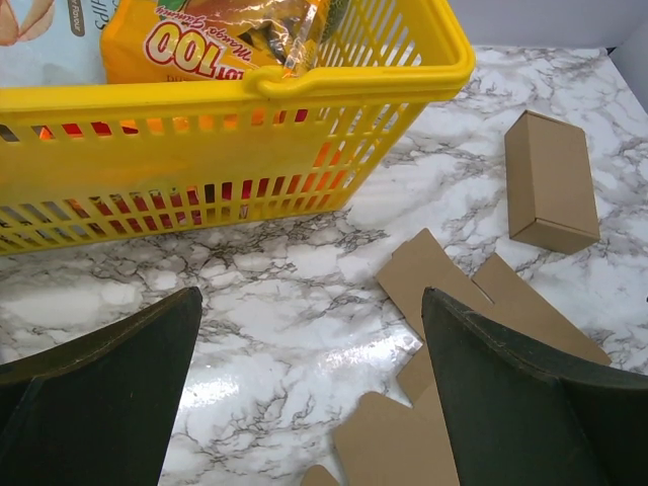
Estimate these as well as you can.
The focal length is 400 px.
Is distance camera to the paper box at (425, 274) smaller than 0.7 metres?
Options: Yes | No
Yes
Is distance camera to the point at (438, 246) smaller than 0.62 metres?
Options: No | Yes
Yes
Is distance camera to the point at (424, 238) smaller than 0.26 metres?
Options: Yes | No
No
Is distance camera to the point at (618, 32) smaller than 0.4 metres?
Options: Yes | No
No
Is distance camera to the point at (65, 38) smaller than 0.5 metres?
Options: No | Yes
Yes
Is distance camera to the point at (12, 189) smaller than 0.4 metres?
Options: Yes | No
Yes
